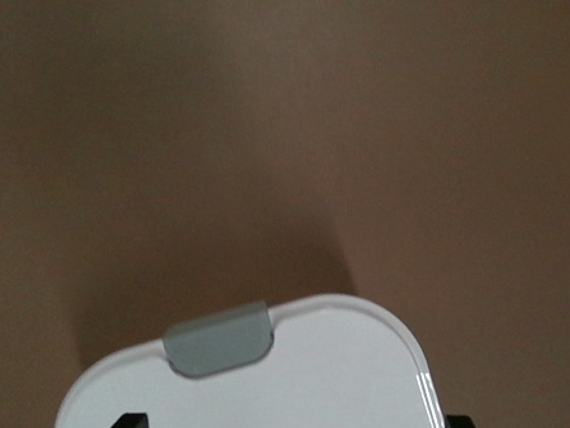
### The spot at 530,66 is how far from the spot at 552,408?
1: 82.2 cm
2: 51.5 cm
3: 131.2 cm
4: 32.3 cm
4

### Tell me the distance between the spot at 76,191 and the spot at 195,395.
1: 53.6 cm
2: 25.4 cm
2

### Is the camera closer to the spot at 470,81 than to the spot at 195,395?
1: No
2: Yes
1

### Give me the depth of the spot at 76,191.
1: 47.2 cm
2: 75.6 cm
1

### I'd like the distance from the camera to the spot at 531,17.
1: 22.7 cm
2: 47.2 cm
2

